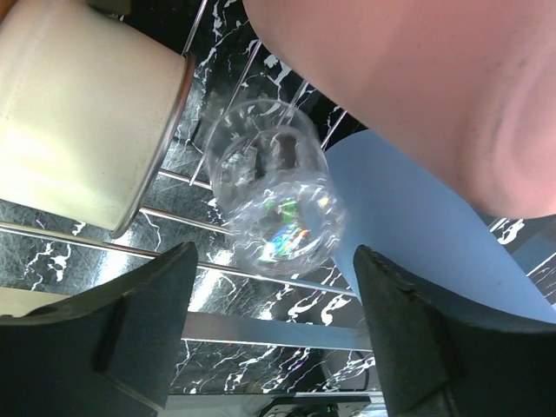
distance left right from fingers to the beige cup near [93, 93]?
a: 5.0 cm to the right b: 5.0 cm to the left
b: 5.0 cm to the left

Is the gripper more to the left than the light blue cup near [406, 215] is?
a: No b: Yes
b: Yes

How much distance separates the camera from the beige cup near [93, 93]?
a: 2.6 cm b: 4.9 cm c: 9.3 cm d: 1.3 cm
c: 9.3 cm

